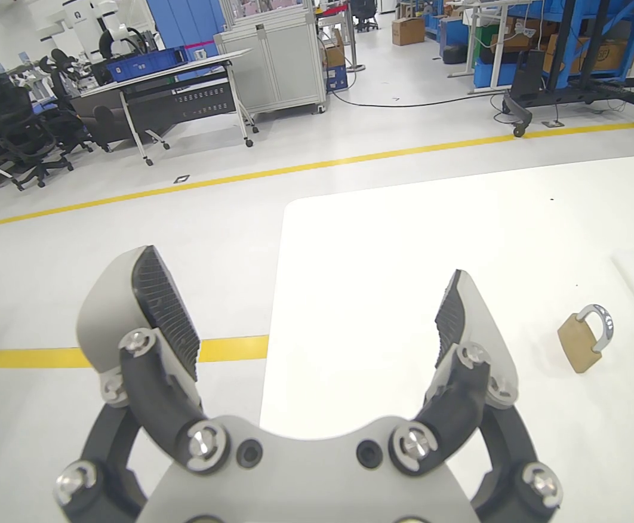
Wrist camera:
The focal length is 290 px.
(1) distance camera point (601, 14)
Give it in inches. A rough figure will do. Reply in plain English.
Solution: Point (601, 14) has a depth from the camera of 66 in.
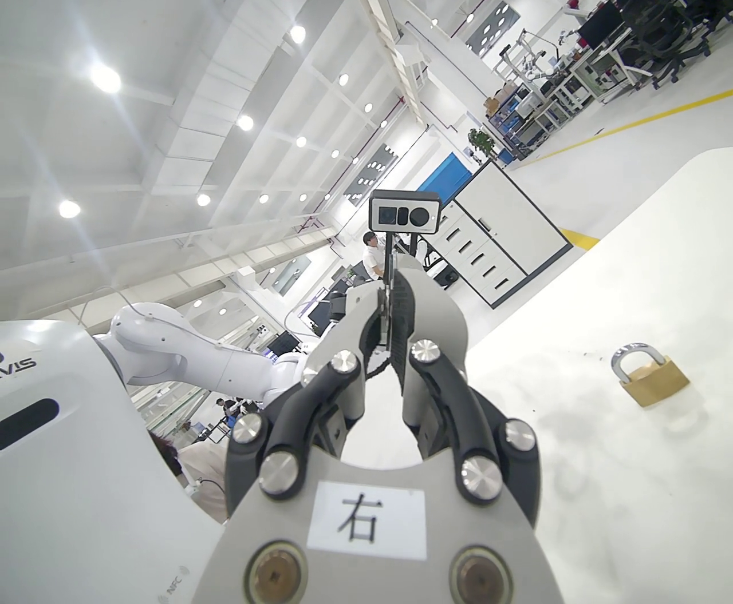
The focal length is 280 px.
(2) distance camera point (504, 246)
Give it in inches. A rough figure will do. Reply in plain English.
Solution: Point (504, 246) has a depth from the camera of 85 in.
